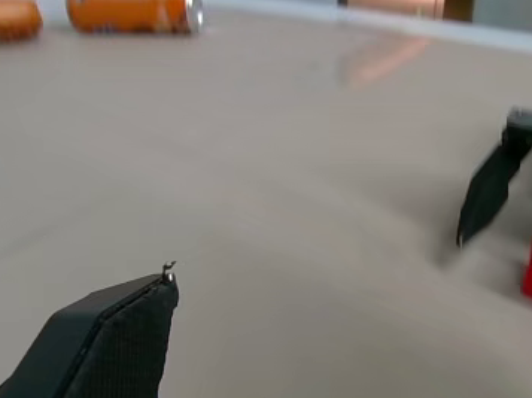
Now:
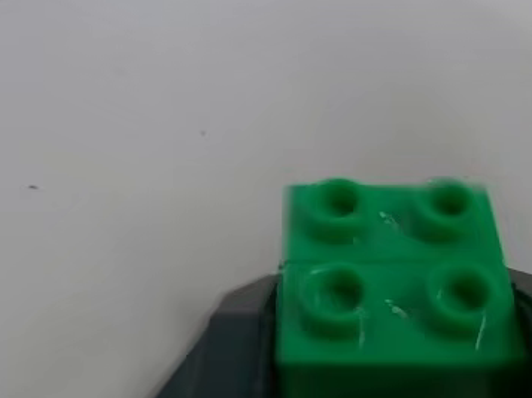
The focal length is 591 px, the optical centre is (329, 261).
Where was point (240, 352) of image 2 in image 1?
on the gripper
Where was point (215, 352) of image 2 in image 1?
on the gripper
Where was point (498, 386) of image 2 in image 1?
on the gripper
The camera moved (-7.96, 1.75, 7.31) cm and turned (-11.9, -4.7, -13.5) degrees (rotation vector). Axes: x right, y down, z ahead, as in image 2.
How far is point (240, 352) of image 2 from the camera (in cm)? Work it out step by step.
Match in image 1: it moves with the camera, so can't triangulate
Depth by eye ≈ 7.1 cm
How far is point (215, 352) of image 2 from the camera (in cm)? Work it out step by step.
Match in image 1: it moves with the camera, so can't triangulate
Depth by eye ≈ 7.1 cm
